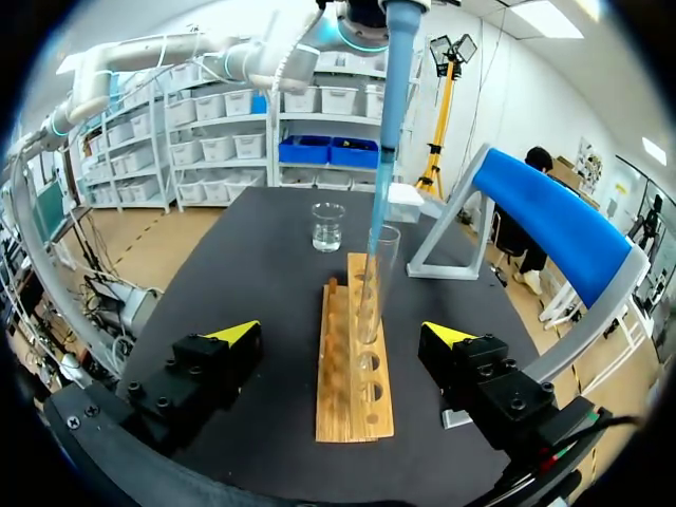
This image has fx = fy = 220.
Figure out the depth difference between the spot at pixel x=314, y=334 and the closer rack at x=353, y=380
No need to be exact.
approximately 13 centimeters
Of the two, the spot at pixel x=242, y=131 and the spot at pixel x=396, y=193, which one is farther back?
the spot at pixel x=242, y=131
What is the depth value of the spot at pixel x=281, y=236? No need to be exact.
approximately 49 centimeters
